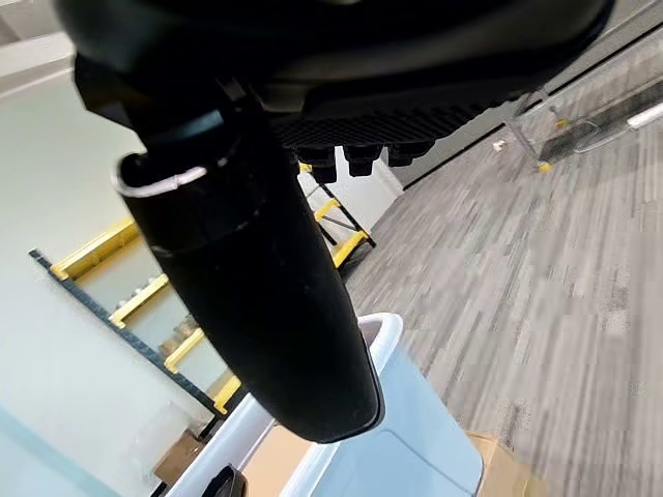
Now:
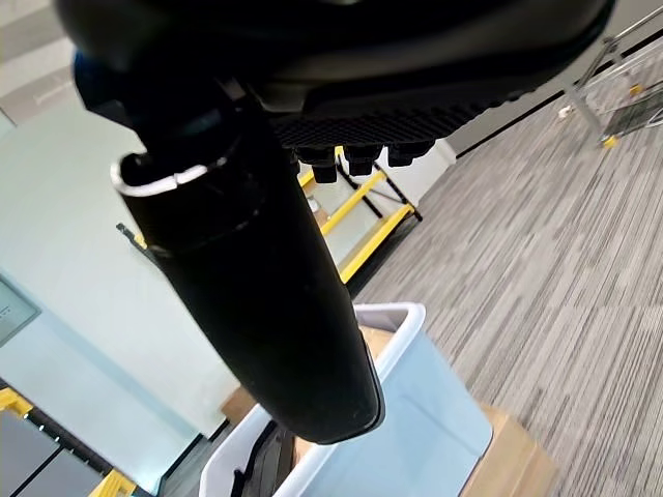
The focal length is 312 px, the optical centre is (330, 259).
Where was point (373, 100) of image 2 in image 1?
on the gripper
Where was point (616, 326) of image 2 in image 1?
[582, 334]
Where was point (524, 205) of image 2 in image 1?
[473, 227]
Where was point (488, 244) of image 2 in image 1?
[443, 265]
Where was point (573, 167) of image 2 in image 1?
[513, 191]
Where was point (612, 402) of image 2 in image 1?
[594, 413]
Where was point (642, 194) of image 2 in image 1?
[582, 209]
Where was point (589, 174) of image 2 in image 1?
[529, 196]
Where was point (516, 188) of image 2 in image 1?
[463, 213]
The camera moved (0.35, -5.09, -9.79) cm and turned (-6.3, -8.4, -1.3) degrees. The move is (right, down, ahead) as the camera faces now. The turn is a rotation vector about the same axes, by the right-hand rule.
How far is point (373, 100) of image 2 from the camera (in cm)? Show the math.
Same point in image 1: it moves with the camera, so can't triangulate
Estimated depth ≈ 5.0 cm
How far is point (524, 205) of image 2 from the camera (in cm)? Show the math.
Same point in image 1: (473, 227)
Lens distortion: small
Corrected for the turn = (473, 227) rotated by (6.3, 8.4, 1.3) degrees = (537, 192)
Disparity in x = 537 − 524 = 13 px
Pixels from centre = 537 − 330 = 207 px
Depth = (focal length × move right − pixels from centre × move ahead) ÷ disparity = (312 × 0.35 − 207 × (-9.79)) ÷ 13 = (109.2 − (-2026.53)) ÷ 13 = 2135.73 ÷ 13 = 164.3 cm
